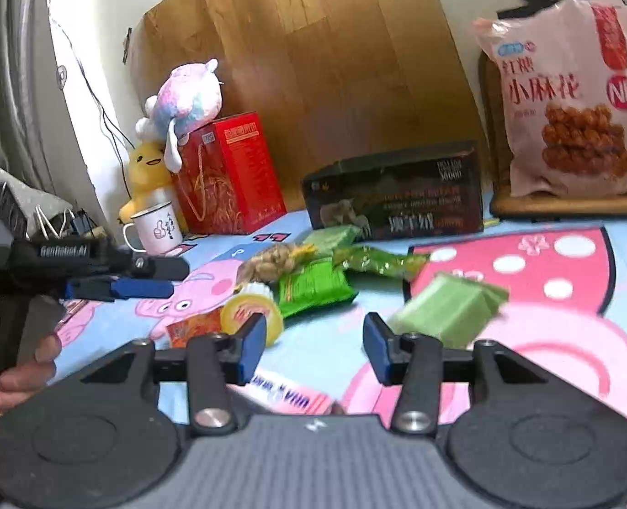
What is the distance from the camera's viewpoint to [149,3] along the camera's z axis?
22.35 inches

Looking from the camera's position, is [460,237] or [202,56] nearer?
[460,237]

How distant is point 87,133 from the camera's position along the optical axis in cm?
75.1

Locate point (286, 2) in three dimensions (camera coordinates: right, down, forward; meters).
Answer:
(-0.044, -0.411, 0.447)

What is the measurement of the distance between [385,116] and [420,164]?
0.641 feet

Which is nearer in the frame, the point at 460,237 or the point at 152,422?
the point at 152,422

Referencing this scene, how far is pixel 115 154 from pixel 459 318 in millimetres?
973

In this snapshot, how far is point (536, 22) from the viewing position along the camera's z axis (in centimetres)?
26.7

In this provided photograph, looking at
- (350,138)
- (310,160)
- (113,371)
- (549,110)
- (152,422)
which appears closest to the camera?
(152,422)

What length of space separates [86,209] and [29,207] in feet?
0.616

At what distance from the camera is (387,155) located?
0.445 m

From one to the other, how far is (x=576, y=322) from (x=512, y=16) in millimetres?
403

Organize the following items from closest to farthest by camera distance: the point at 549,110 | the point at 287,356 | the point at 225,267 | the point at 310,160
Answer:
the point at 287,356
the point at 549,110
the point at 225,267
the point at 310,160

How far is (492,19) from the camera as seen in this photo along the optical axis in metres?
0.333

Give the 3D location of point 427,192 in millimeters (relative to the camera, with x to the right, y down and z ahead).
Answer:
(115, -62, 325)

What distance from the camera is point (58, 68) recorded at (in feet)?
2.081

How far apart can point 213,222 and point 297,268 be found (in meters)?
0.341

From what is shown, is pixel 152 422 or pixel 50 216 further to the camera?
pixel 50 216

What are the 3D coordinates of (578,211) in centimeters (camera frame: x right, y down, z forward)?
(26.5, -3.9, 26.2)

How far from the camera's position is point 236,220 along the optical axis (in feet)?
1.828

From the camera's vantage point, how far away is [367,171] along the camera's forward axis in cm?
34.6

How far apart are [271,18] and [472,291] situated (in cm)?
53.4

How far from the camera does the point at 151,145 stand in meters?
0.625
